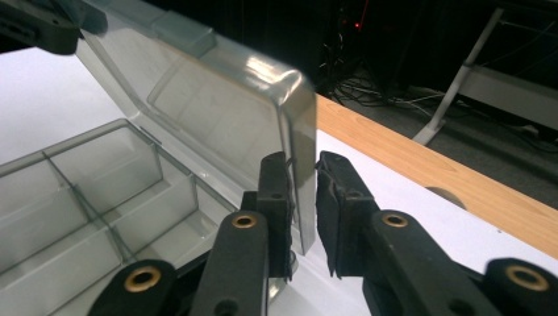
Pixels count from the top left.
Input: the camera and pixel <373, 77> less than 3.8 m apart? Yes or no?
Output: Yes.
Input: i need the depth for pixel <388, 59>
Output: 1.5 m.
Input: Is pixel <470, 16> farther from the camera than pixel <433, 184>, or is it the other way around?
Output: Pixel <470, 16>.
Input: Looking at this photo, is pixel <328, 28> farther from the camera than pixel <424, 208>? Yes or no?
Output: Yes.
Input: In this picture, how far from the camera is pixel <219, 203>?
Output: 0.2 m.
